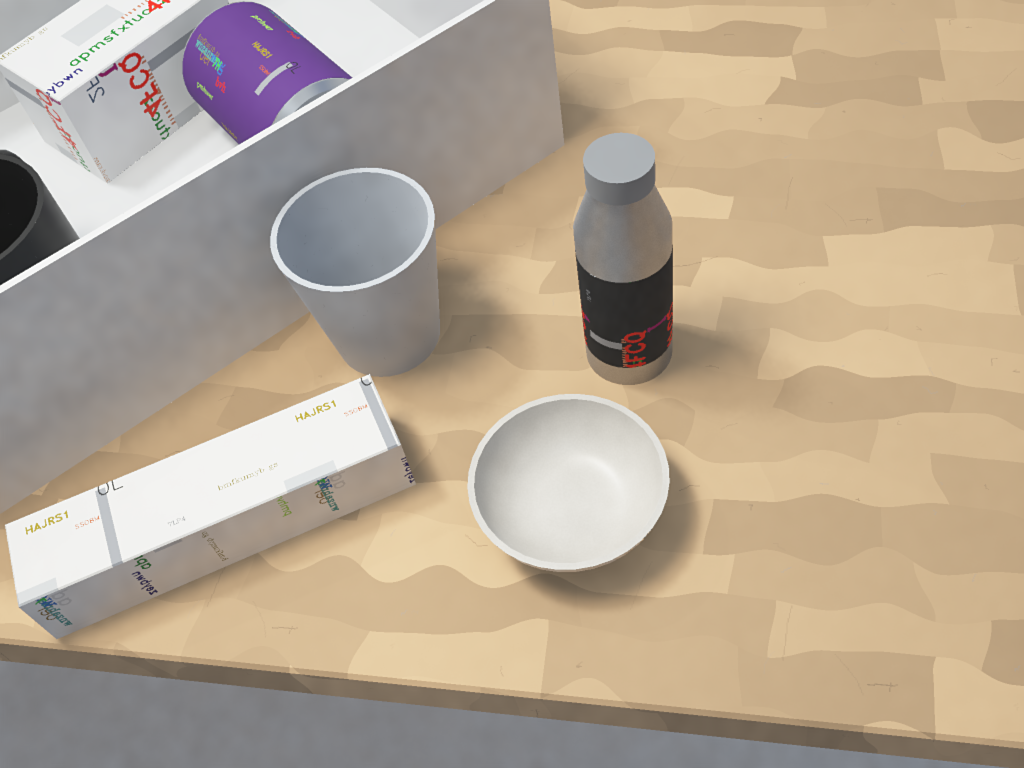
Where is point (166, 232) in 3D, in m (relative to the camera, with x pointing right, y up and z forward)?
(-0.162, 0.071, 0.514)

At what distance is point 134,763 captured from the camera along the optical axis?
1.380 metres

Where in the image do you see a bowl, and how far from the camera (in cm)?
[568, 482], 52.3 cm

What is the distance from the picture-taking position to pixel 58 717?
142.8 cm

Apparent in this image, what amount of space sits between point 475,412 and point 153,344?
165mm

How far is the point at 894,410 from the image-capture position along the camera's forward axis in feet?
1.735

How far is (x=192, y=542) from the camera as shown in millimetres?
497

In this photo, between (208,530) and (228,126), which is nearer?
(208,530)

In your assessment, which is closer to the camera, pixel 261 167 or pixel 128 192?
pixel 261 167

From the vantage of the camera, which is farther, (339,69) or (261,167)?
(339,69)

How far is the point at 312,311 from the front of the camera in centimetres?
53.6

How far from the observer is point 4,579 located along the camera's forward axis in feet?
1.751

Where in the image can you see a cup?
[359,248]

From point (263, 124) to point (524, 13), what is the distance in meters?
0.156

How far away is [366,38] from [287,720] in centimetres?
94.4

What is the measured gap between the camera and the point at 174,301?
54.3cm

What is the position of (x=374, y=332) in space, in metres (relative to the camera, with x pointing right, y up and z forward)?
(-0.067, 0.025, 0.536)

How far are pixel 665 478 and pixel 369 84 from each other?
0.782ft

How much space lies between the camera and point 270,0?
0.777 m
